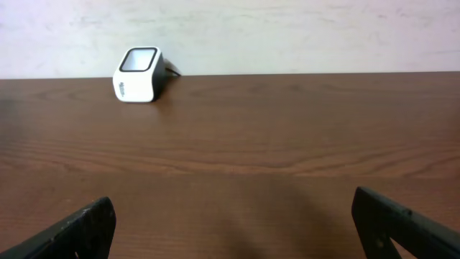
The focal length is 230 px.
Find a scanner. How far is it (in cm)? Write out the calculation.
Pixel: (137, 74)
Opposite edges: (113, 74), (165, 74)
Span in pixels = 165 - 113 = 52 px
Real span ≈ 11.5 cm
Depth = focal length * real span / span in pixels = 230 * 11.5 / 52 = 50.9 cm
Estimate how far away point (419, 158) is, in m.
0.332
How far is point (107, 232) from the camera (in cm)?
8.9
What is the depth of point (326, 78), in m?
0.569
